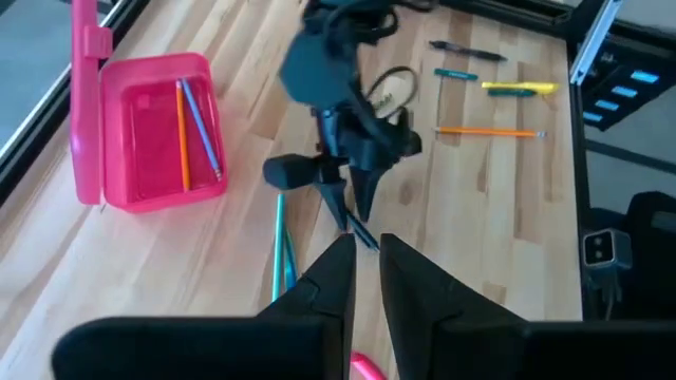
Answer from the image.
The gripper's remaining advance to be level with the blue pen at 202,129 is 0.376 m.
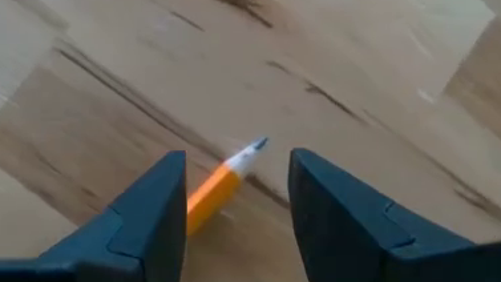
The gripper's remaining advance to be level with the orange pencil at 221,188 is 0.012 m.
